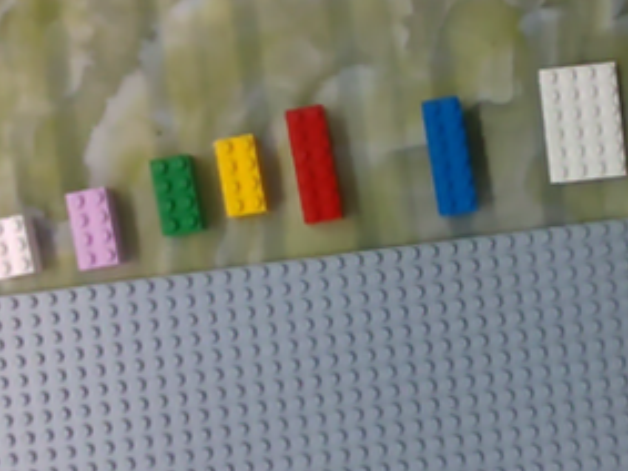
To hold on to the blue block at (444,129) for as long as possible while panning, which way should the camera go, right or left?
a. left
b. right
b
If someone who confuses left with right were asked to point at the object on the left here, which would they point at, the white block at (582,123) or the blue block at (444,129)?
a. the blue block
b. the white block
b
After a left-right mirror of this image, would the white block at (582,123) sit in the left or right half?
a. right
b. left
b
